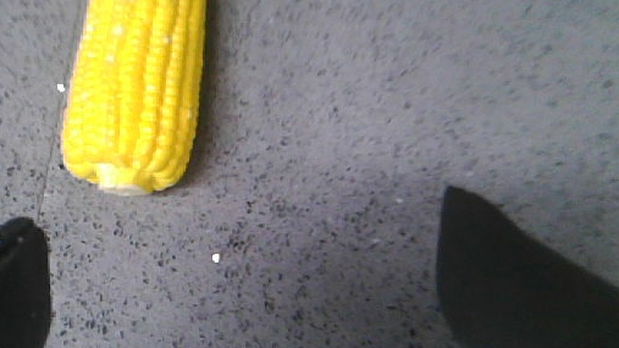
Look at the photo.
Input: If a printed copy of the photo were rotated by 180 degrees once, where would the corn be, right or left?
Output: right
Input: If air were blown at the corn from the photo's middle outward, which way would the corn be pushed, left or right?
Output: left
